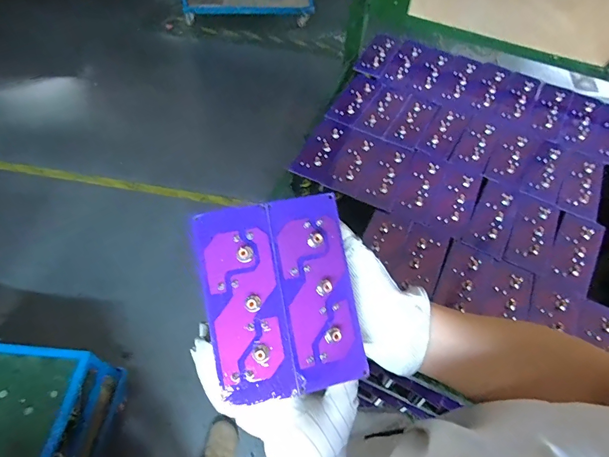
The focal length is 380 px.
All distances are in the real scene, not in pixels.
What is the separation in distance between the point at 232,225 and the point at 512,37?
67.1 cm

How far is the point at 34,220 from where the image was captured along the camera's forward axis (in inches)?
67.33

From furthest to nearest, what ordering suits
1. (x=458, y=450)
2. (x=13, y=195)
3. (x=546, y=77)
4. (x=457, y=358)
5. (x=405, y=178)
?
1. (x=13, y=195)
2. (x=546, y=77)
3. (x=405, y=178)
4. (x=457, y=358)
5. (x=458, y=450)

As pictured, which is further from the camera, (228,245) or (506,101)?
(506,101)

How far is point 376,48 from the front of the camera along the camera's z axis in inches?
30.03

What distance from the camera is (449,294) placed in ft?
1.544

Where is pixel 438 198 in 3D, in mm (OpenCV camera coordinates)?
(200, -45, 565)

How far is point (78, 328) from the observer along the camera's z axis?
1.424 meters

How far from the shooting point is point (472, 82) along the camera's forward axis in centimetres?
71.3

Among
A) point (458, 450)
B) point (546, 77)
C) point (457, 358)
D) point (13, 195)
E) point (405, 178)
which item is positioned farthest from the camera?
point (13, 195)

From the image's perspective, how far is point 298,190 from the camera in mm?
613

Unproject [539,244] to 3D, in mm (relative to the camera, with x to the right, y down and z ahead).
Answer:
(325, 22, 527)

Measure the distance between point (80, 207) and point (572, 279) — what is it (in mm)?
1792

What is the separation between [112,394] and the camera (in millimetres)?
1205

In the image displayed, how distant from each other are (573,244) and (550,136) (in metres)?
0.223

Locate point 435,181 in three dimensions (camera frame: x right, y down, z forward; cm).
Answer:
(19.9, -7.1, 57.9)

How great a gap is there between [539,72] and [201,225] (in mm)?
707

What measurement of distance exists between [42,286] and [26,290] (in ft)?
0.205

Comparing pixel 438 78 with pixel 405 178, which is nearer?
pixel 405 178

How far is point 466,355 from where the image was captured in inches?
12.74

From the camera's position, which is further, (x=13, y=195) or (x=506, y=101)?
(x=13, y=195)

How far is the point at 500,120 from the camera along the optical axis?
66.9 centimetres

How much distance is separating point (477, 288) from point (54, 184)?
1.924 metres
